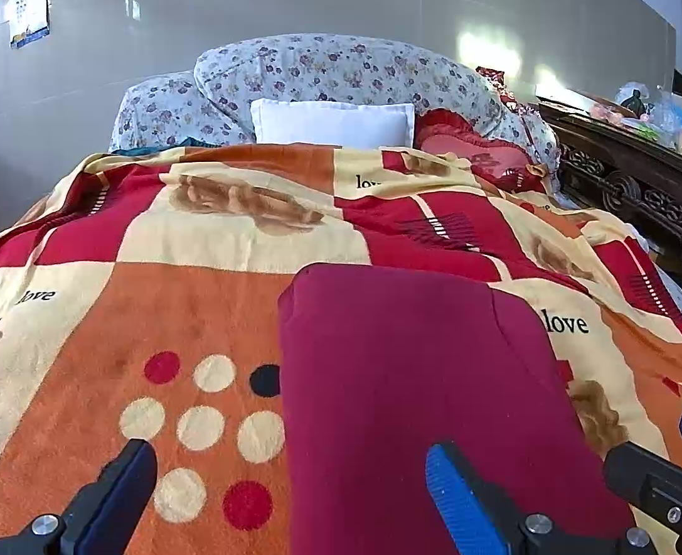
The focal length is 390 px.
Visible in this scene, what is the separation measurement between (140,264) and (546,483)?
37.3 centimetres

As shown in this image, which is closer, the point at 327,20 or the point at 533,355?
the point at 533,355

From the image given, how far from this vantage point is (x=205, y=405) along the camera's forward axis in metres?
0.24

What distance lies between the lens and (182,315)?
0.31m

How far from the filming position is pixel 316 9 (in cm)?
107.5

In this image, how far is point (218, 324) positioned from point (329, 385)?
0.15 m

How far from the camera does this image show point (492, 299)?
26.9 cm

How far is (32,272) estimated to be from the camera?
33.0 cm

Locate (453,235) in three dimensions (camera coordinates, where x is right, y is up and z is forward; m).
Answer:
(0.146, 0.057, 0.488)

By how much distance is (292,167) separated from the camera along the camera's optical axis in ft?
2.00

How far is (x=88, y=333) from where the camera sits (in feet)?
0.87

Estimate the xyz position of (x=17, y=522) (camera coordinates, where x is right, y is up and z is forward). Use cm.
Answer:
(-18.3, -13.4, 12.7)

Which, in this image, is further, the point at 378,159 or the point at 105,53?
the point at 105,53

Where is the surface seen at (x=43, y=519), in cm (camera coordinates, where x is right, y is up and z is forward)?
(-6.3, -5.0, 5.2)

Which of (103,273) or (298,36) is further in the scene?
(298,36)

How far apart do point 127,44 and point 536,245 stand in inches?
52.93

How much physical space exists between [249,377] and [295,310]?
0.197ft

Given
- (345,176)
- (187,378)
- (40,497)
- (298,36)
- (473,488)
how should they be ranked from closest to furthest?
(473,488) < (40,497) < (187,378) < (345,176) < (298,36)

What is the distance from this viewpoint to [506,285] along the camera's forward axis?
0.36 metres

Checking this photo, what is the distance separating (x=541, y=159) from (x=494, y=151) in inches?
9.90

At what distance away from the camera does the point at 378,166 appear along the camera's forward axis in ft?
2.06

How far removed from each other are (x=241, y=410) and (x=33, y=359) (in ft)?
0.58

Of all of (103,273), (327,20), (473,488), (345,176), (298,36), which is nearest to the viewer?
(473,488)
